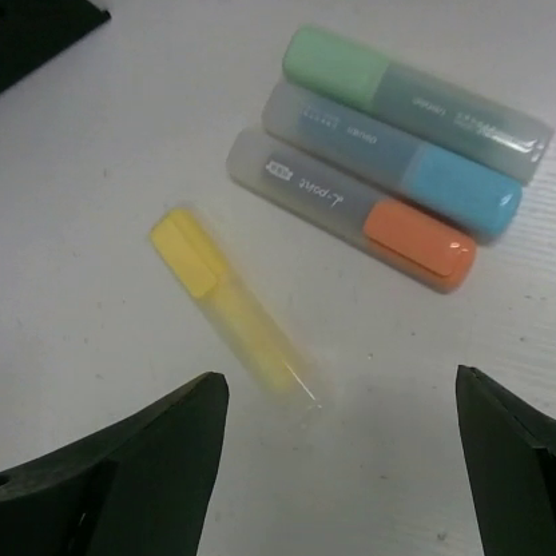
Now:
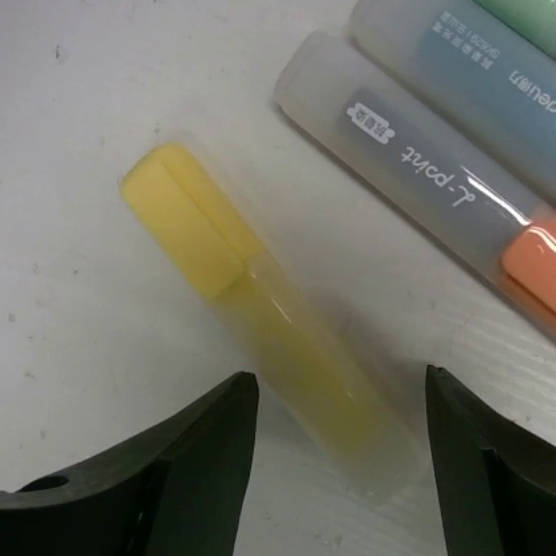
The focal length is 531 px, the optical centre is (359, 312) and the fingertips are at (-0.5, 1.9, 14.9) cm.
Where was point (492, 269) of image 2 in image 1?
[362, 238]
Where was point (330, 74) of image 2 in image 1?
[254, 149]
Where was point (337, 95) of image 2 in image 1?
[259, 160]
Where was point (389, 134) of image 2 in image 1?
[290, 174]
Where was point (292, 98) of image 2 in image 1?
[235, 167]
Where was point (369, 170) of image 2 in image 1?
[284, 197]
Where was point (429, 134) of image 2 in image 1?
[311, 169]
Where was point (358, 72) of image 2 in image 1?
[269, 145]
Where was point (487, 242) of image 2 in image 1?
[354, 222]
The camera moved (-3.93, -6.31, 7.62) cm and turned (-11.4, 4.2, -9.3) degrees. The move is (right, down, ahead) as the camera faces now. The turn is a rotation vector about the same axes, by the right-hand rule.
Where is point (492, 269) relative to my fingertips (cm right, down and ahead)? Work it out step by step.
Same point in image 1: (362, 238)
Lens distortion: small
With the camera's turn undone = (362, 238) rotated by (11.4, -4.2, 9.3) degrees = (344, 124)
Shift in x = 344 - 492 = -148 px
Pixels from centre = 344 - 359 = -15 px
Depth = (focal length * move right - pixels from centre * move ahead) / shift = (531 * (-3.93) - (-15) * 7.62) / (-148) = (-2086.83 - (-114.3)) / (-148) = -1972.53 / (-148) = 13.3 cm
Right of the camera = (x - centre x) * depth / focal length = (492 - 359) * 13.3 / 531 = 3.3 cm
Down from the camera = (y - centre y) * depth / focal length = (269 - 312) * 13.3 / 531 = -1.1 cm
Offset = (right, down, depth) - fingertips = (3.3, -1.1, 13.3) - (-0.5, 1.9, 14.9) = (3.8, -3.0, -1.6) cm
Is that point where the fingertips would close? no
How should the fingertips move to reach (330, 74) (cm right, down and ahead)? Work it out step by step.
Same point in image 1: (254, 149)
Lens distortion: small
With the camera's turn undone = (254, 149) rotated by (11.4, -4.2, 9.3) degrees = (241, 0)
Shift in x = 241 - 330 = -89 px
Pixels from centre = 241 - 359 = -118 px
Depth = (focal length * move right - pixels from centre * move ahead) / shift = (531 * (-3.93) - (-118) * 7.62) / (-89) = (-2086.83 - (-899.16)) / (-89) = -1187.67 / (-89) = 13.3 cm
Right of the camera = (x - centre x) * depth / focal length = (330 - 359) * 13.3 / 531 = -0.7 cm
Down from the camera = (y - centre y) * depth / focal length = (74 - 312) * 13.3 / 531 = -6.0 cm
Offset = (right, down, depth) - fingertips = (-0.7, -6.0, 13.3) - (-0.5, 1.9, 14.9) = (-0.2, -7.9, -1.6) cm
Is that point where the fingertips would close? no
